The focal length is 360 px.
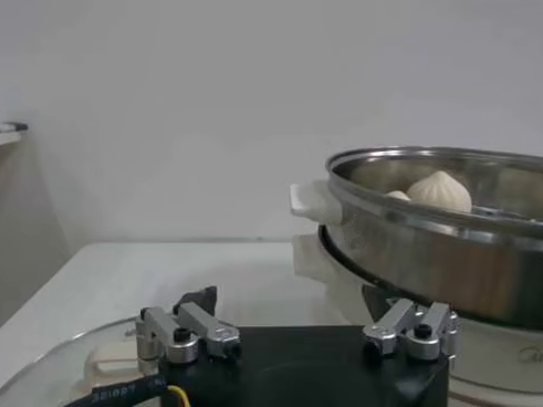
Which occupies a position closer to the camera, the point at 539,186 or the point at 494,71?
the point at 539,186

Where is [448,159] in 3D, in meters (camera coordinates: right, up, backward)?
(0.226, 0.056, -0.462)

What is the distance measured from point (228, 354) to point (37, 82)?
0.644 meters

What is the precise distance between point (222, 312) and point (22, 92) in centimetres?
50.1

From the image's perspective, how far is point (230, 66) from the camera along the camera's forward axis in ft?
2.009

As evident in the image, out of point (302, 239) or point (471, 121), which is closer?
point (302, 239)

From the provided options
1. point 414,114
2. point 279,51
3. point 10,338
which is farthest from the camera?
point 414,114

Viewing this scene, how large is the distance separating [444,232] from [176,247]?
522 mm

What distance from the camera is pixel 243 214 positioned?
27.25 inches

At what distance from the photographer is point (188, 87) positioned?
61.9cm

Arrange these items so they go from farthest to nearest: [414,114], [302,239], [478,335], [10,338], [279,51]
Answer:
[414,114] > [279,51] > [10,338] > [302,239] > [478,335]

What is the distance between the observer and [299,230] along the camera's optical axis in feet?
2.321

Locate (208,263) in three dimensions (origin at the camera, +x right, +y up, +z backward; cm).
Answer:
(-10.7, -10.2, -61.4)

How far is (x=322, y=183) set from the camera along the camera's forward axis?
366 mm

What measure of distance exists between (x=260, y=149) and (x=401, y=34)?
0.307 metres

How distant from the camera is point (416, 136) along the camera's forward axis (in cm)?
66.5

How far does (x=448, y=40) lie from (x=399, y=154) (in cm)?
29.7

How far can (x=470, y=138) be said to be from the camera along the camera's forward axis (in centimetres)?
67.1

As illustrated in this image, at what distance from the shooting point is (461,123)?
0.661 meters

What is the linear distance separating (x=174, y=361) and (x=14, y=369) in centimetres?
35.1

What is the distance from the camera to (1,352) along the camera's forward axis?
40.7 cm

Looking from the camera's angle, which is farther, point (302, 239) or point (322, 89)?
point (322, 89)

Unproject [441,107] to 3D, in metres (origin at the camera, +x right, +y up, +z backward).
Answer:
(0.306, 0.171, -0.650)
